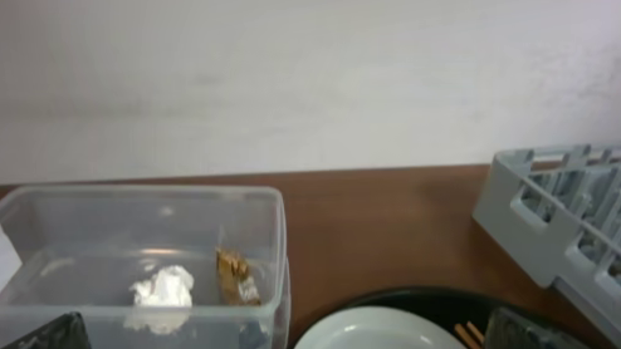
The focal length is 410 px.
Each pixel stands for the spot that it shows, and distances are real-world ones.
[INFO] d(the point at x=367, y=214, the point at x=429, y=305): 19.4 cm
[INFO] d(the point at x=417, y=270, the point at x=96, y=275): 40.0 cm
[INFO] d(the point at x=441, y=207, the point at x=356, y=117): 20.0 cm
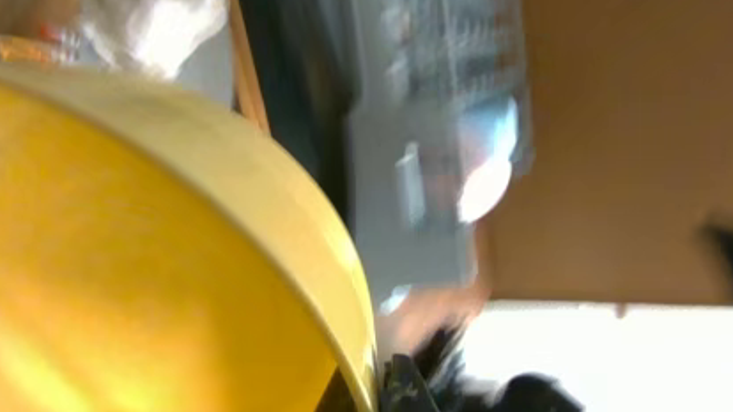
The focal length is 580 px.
[INFO] d(the point at x=632, y=172, the point at x=94, y=342): 100.0 cm
[INFO] d(the point at x=27, y=255, the point at x=629, y=163): 101.0 cm
[INFO] d(the point at x=666, y=308, the point at x=629, y=317): 6.4 cm
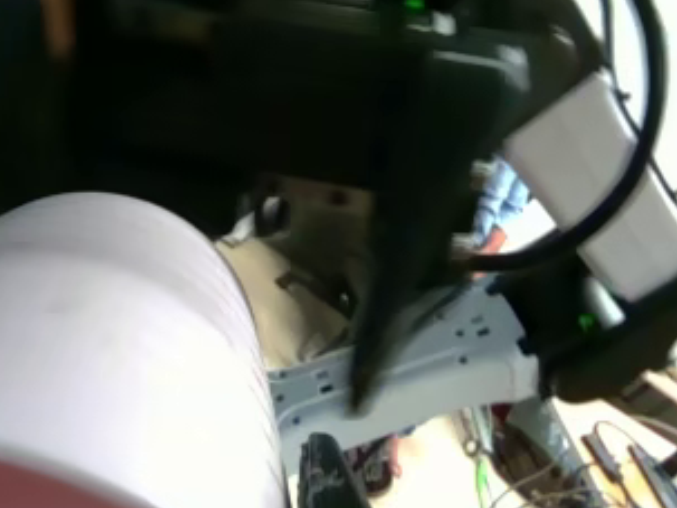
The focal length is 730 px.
[INFO] d(the point at x=115, y=365, the point at x=461, y=175): 10.2 cm
[INFO] d(the point at x=240, y=7, the point at x=150, y=130): 4.1 cm
[INFO] d(the point at x=179, y=135, the point at x=103, y=249): 10.6 cm
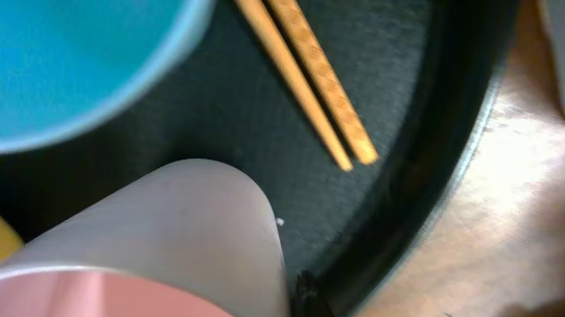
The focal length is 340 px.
[INFO] d(the point at x=258, y=57, the point at x=471, y=294): 16.3 cm
[INFO] d(the point at x=225, y=222, the point at x=404, y=204): 8.9 cm
[INFO] d(the point at x=194, y=227, the point at x=188, y=272): 1.7 cm
